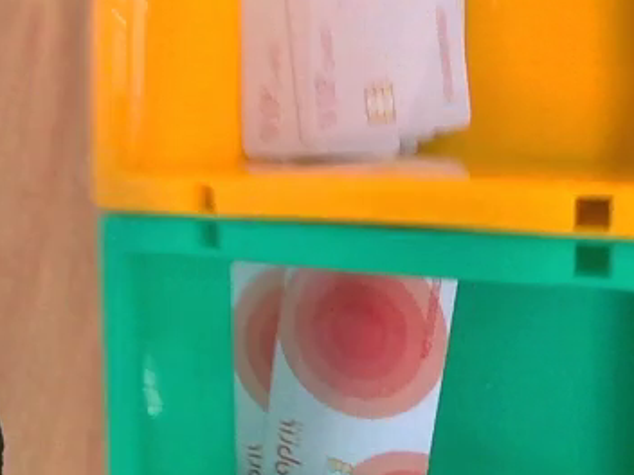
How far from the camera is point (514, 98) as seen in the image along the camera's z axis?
0.210m

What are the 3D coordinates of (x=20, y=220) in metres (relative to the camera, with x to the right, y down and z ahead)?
(-0.128, -0.008, 0.306)

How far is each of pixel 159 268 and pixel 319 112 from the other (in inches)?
2.64

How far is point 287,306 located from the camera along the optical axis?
0.735 ft

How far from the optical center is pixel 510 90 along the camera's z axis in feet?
0.689

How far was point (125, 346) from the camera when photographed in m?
0.191

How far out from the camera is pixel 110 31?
0.579ft

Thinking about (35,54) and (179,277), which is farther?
(35,54)

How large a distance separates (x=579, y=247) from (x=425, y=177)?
0.112 feet

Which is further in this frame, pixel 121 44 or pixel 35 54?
pixel 35 54

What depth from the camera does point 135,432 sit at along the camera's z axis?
195 mm

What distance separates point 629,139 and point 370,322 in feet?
0.301

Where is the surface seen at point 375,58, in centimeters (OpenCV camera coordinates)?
(1.7, -5.3, 20.6)

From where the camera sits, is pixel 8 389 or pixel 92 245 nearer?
pixel 92 245

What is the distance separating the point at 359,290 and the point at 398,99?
0.190ft

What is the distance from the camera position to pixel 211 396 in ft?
0.744

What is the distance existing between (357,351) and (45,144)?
165 millimetres

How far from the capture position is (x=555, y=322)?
0.216 metres

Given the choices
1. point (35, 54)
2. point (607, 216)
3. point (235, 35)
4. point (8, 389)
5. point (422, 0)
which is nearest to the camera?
point (607, 216)

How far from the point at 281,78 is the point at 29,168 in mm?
139

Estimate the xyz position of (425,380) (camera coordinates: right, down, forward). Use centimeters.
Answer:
(3.2, 4.2, 21.2)

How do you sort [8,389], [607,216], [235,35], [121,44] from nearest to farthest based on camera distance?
[607,216]
[121,44]
[235,35]
[8,389]

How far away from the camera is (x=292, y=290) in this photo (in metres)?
0.222
